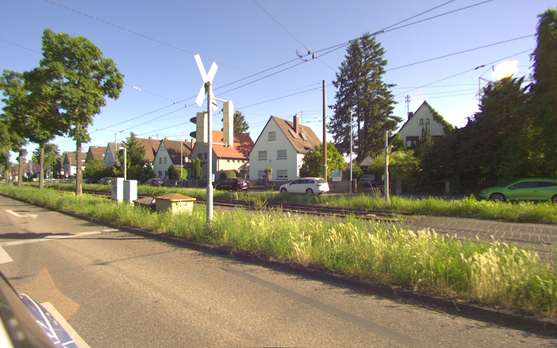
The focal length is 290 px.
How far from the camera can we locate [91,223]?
10.1m

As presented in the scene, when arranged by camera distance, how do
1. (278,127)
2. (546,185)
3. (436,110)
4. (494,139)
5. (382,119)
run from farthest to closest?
(382,119) → (278,127) → (436,110) → (494,139) → (546,185)

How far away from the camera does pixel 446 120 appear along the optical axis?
33.0 m

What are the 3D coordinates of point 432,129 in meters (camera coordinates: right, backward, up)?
(18.50, -33.85, 4.91)

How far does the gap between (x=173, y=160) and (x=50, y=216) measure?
47996 millimetres

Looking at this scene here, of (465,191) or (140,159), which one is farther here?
(140,159)

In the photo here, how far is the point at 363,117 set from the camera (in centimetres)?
5288

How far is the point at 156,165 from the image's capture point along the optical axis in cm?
6287

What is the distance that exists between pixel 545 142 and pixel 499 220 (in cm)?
1423

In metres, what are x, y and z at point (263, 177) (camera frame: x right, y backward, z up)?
(-1.60, -42.39, -0.57)

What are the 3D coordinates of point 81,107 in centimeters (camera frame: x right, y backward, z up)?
(-958, -1442, 316)

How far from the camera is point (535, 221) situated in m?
9.12

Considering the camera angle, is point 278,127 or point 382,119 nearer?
point 278,127

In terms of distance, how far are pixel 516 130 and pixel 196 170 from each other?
39.9 meters

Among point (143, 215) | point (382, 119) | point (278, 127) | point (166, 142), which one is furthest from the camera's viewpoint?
point (166, 142)

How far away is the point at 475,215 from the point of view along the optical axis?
1028cm

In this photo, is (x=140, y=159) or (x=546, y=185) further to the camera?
(x=140, y=159)

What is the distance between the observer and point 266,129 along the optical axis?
41.6 meters

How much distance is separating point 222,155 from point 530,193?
40895mm

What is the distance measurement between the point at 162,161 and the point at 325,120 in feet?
144

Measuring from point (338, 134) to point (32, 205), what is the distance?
49464 millimetres

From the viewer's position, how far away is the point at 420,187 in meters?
22.9

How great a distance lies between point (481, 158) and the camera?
62.8 feet
